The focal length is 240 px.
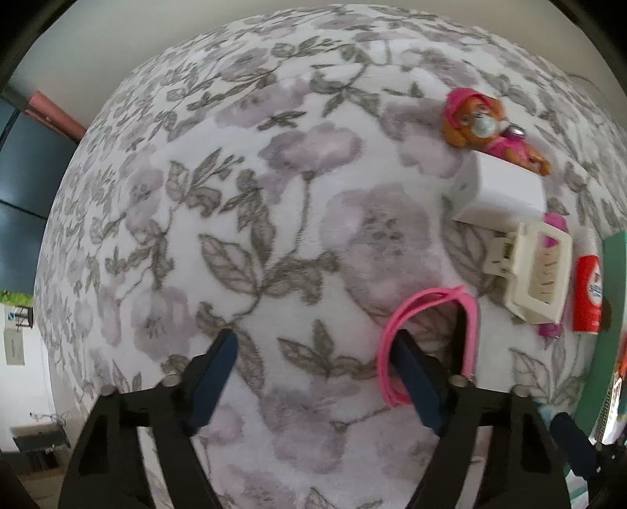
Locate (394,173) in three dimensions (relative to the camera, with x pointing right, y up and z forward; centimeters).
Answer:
(5.0, 5.8, 13.1)

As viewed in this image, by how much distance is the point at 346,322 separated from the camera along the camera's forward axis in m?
0.124

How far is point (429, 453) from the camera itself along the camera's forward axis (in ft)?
0.323

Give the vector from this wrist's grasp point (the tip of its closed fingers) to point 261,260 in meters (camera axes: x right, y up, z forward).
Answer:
(-0.030, 0.040, 0.009)

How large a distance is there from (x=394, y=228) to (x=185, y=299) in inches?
5.51

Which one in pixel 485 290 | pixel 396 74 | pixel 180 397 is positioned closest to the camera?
pixel 180 397

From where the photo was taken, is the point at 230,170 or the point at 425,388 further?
the point at 230,170

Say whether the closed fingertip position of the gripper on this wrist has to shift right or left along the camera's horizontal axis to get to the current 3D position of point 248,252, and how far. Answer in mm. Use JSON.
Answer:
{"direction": "left", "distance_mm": 38}

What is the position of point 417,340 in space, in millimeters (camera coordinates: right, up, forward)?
(55, -37, 114)

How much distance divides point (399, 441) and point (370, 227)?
0.125m

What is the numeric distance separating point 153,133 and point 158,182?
0.098 m

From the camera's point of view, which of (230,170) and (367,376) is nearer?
(367,376)

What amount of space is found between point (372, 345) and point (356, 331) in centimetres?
1.2

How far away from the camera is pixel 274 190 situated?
146mm

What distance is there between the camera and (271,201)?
0.145 meters

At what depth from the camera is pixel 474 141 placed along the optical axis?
10.7 cm

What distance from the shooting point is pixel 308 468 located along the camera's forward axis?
0.111 meters

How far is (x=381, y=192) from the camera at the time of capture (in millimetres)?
131

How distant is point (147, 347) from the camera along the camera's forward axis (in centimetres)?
15.0

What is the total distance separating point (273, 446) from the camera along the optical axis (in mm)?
119

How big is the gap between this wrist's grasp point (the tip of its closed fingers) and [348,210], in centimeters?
7.1

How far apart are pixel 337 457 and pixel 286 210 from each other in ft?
0.503

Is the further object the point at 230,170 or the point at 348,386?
the point at 230,170

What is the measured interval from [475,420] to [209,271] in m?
0.157

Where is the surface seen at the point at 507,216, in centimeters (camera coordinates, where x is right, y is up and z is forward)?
(9.4, 2.6, 8.6)

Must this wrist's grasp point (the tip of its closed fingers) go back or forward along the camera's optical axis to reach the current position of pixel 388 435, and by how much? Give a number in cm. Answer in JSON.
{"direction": "back", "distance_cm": 2.4}

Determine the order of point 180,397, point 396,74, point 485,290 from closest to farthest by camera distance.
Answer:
point 180,397 < point 485,290 < point 396,74
